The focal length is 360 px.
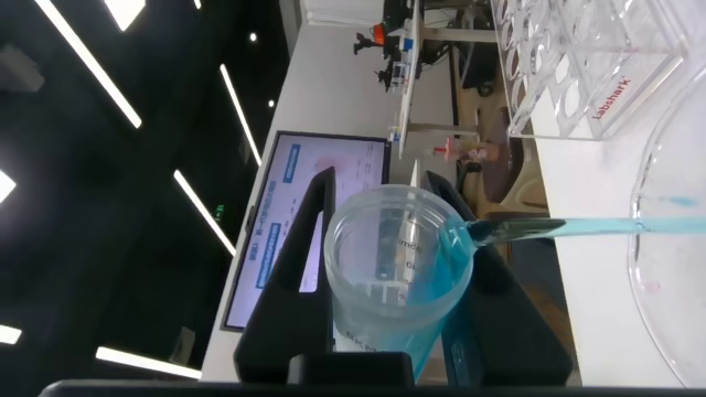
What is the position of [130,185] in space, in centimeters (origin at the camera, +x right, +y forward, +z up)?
(-233.1, 381.7, 12.3)

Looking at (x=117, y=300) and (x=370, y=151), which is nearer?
(x=370, y=151)

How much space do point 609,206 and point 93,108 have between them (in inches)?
167.05

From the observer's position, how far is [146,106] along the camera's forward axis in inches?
156.04

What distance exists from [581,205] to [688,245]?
0.337 feet

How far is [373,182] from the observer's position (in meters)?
3.191

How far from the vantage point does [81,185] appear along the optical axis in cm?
335.2

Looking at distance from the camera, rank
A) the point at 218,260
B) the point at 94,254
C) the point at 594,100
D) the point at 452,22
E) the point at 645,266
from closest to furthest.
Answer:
the point at 645,266 < the point at 594,100 < the point at 94,254 < the point at 452,22 < the point at 218,260

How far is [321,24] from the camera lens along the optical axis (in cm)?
469.5

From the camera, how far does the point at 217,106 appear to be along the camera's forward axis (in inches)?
197.21

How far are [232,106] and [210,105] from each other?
17.43 inches

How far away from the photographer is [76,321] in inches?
131.10

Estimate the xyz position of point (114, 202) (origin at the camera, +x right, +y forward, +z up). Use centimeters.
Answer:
(-240.3, 365.1, -5.3)

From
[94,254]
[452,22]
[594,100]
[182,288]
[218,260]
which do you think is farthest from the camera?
[218,260]

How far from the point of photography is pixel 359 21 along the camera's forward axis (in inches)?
186.27

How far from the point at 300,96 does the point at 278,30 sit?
8.264 ft

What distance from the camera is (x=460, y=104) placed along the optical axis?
393.1 cm

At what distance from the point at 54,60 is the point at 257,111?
287.7 cm

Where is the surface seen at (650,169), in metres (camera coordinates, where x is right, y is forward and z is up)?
(0.190, 0.221, 0.018)

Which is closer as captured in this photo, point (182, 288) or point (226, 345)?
point (226, 345)

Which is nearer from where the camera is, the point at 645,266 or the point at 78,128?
the point at 645,266

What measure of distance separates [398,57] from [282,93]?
1.737m

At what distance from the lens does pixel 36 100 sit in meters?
3.003
